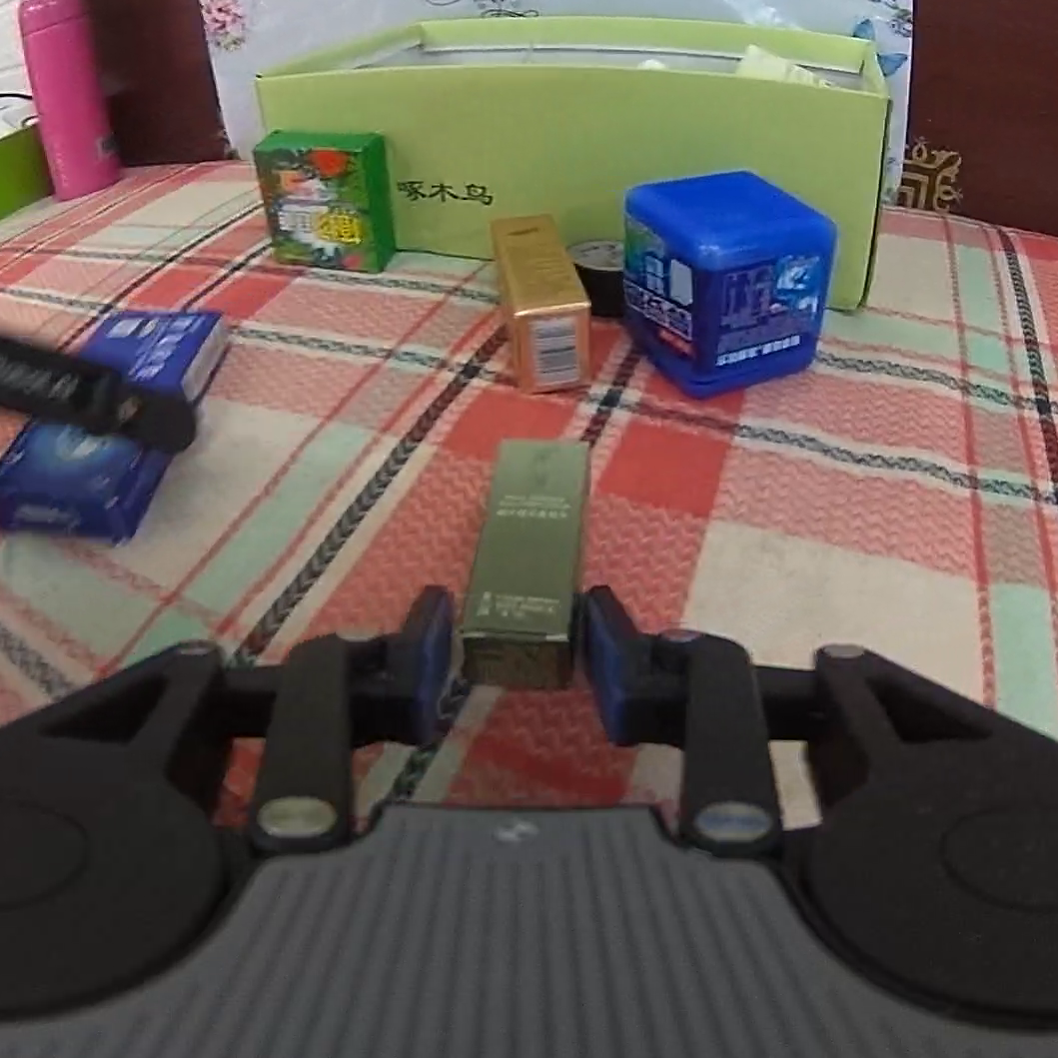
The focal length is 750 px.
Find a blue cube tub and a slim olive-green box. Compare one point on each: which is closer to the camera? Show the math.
Blue cube tub: at (726, 282), depth ~ 20.9 cm
Slim olive-green box: at (526, 564), depth ~ 15.7 cm
Compare the depths: 15.7 < 20.9
Closer: slim olive-green box
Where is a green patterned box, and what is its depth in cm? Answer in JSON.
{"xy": [327, 202], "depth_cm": 31.3}
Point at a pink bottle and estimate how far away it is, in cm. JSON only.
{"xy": [58, 86], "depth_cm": 48.7}
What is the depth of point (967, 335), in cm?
25.4
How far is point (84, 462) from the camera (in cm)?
19.9
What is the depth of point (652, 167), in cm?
26.6
